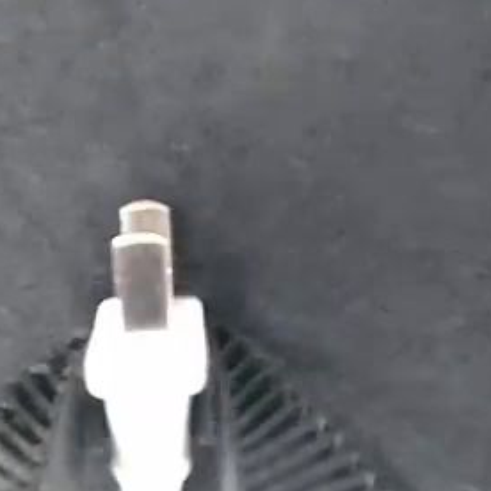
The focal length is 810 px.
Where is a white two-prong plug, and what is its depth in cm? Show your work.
Location: (144, 342)
Edge pixels: (84, 378), (190, 398)
Size in pixels = √((190 − 84)² + (398 − 378)²) = 108 px
True size ≈ 1.5 cm
Depth = focal length × true size / size in pixels = 810 × 1.5 / 108 = 11.2 cm
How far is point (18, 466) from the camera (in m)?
0.094
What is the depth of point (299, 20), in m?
0.100
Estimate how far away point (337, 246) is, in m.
0.110
